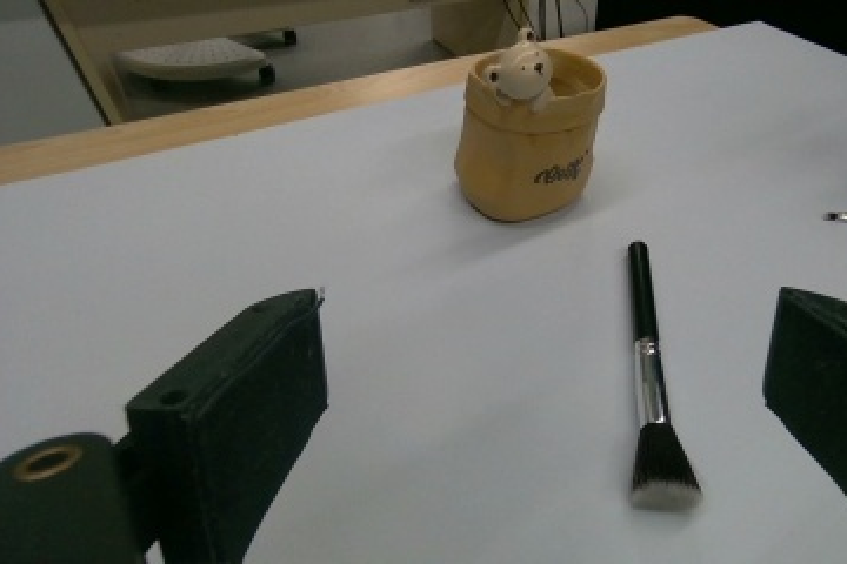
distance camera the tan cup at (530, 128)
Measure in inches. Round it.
Around 10 inches
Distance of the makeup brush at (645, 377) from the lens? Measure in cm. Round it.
Around 23 centimeters
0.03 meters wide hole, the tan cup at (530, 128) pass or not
Nope
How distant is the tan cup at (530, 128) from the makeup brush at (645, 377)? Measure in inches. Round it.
Around 5 inches
